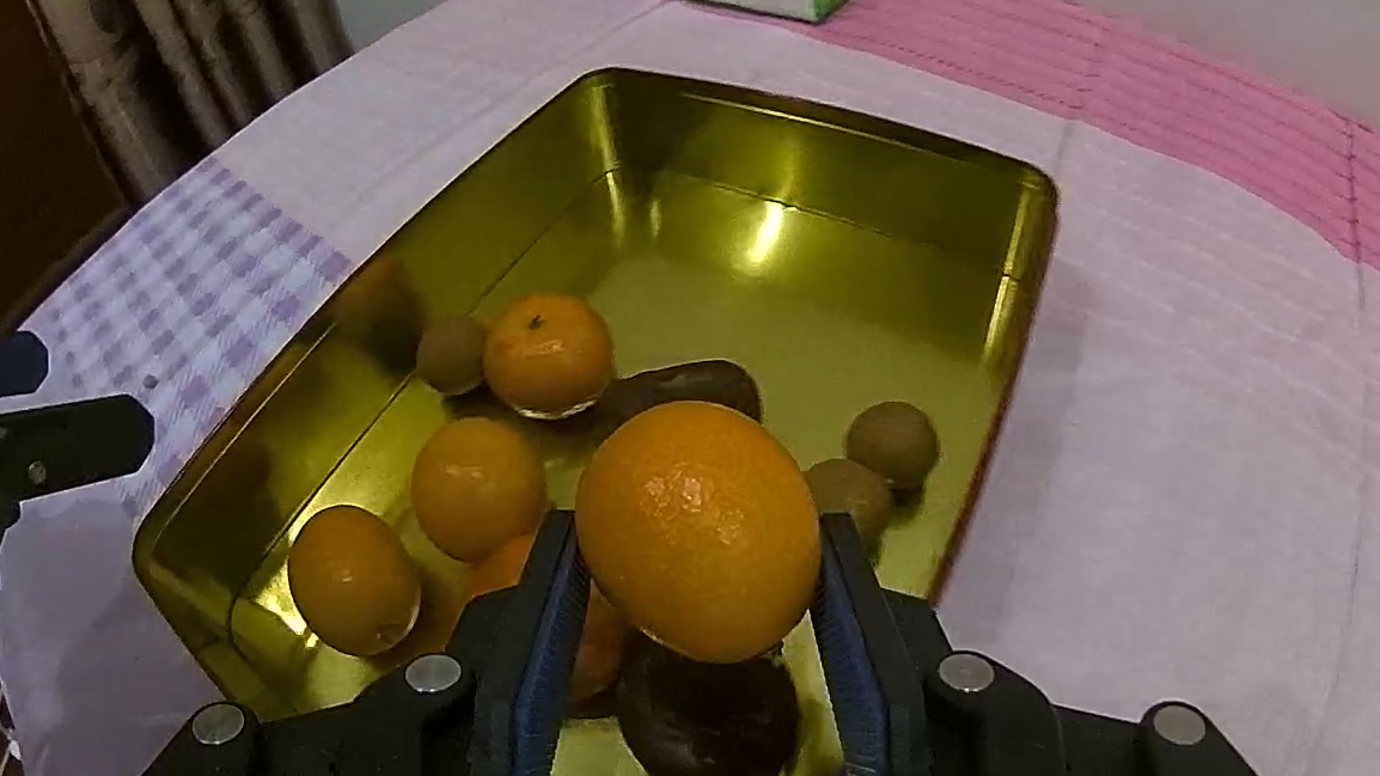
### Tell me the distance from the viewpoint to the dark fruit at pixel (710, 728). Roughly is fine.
about 13 cm

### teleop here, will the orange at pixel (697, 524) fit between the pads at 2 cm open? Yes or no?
no

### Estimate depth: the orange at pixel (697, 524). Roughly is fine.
about 10 cm

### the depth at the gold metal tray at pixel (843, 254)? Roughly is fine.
about 25 cm

